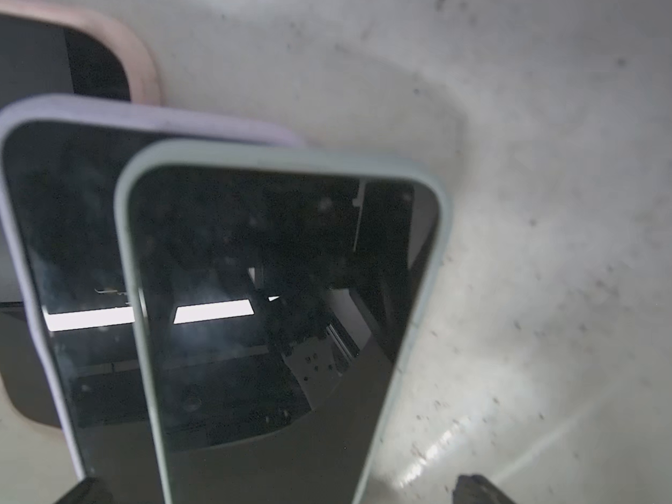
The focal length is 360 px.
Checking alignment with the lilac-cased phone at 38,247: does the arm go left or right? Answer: Left
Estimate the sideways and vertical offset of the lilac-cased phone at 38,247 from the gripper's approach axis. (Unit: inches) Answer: Left by 2.5 inches, up by 2.0 inches
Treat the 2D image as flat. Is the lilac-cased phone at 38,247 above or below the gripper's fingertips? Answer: Above
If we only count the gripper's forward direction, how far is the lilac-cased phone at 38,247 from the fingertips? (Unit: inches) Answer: About 0.9 inches
